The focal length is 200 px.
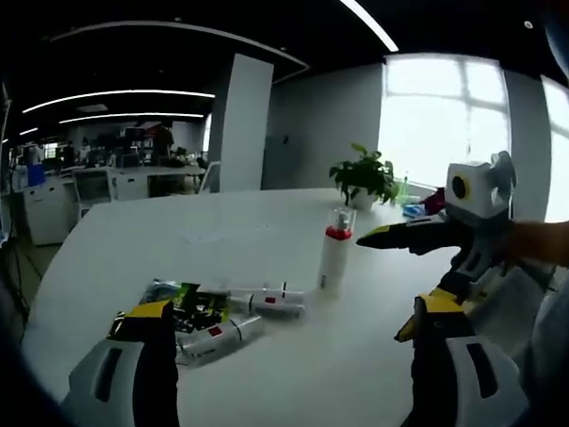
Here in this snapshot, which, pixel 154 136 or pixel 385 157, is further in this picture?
pixel 154 136

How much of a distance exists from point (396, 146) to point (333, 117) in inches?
42.72

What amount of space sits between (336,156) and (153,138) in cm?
389.5

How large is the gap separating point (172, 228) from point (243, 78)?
279.0 centimetres

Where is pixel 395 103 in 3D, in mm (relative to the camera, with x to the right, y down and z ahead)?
(1428, -1436, 2016)

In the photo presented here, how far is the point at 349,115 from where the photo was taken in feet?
8.227

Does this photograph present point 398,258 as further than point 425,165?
No

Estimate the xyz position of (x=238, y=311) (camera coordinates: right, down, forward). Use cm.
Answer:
(-7.5, 15.9, 29.0)

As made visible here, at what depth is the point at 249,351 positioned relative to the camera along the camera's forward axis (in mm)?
218

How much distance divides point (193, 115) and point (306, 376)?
5877 mm

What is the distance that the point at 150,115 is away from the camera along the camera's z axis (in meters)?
3.929

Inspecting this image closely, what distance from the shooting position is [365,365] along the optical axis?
194 mm

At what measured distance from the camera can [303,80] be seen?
3.060 meters

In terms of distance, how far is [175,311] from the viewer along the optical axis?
0.839 feet

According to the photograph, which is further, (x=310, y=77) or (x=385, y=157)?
(x=310, y=77)

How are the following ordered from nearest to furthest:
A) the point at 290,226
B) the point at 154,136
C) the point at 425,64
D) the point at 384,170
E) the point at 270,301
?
the point at 270,301, the point at 290,226, the point at 384,170, the point at 425,64, the point at 154,136

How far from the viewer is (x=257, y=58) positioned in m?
2.452

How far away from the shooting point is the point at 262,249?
51.6 centimetres

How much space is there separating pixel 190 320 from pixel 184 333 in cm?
2.6

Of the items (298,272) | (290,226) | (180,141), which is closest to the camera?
(298,272)

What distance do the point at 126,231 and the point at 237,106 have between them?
8.620 ft

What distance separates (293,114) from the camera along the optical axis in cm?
331.3

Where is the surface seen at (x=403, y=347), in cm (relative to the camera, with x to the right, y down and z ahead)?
(17.7, 20.6, 21.1)
